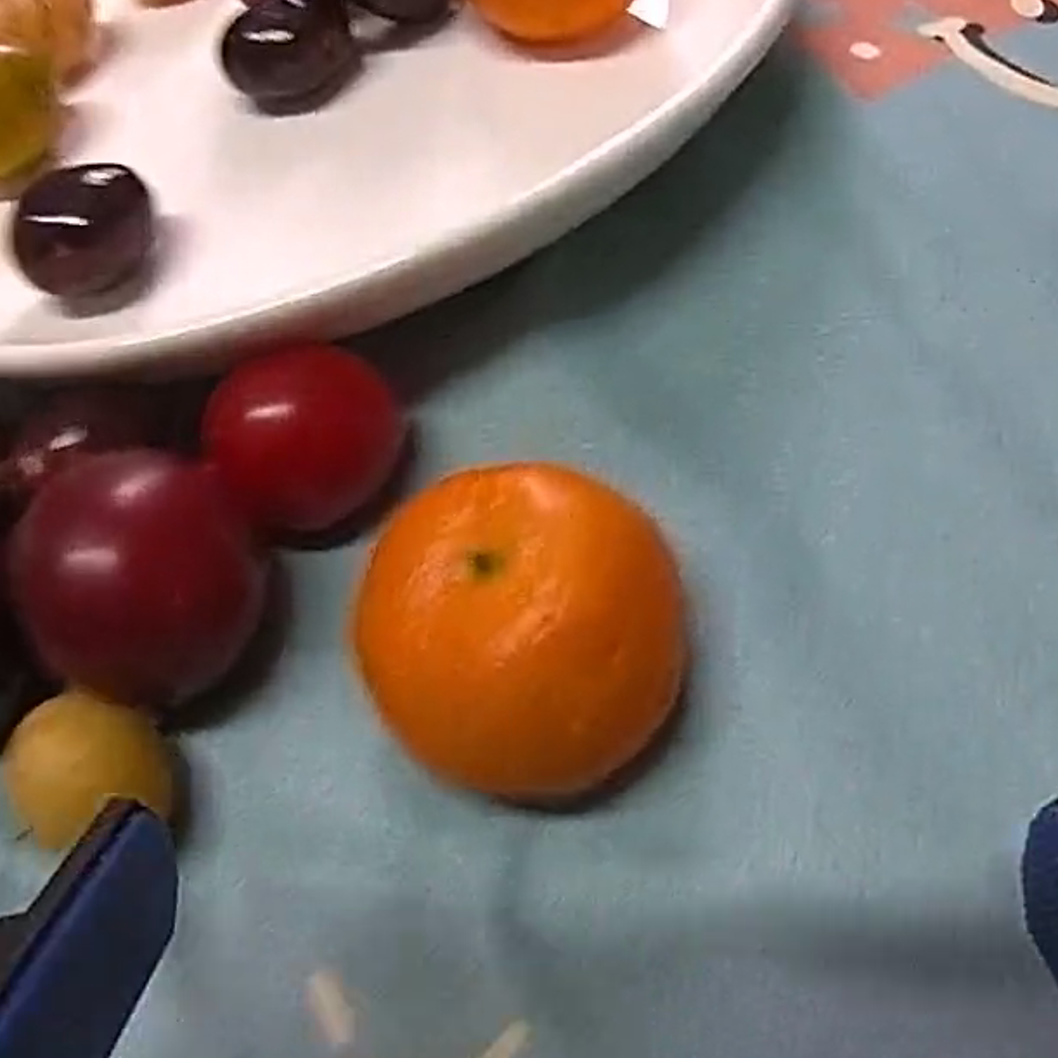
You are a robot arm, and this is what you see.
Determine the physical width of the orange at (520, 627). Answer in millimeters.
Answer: Around 44 mm, I'd say.
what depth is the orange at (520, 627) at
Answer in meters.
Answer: Roughly 0.126 m.
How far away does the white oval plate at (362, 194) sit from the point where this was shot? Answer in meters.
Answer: The camera is 0.213 m from the white oval plate at (362, 194).
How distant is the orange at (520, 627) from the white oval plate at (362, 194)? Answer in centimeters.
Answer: Looks like 12.6 cm.
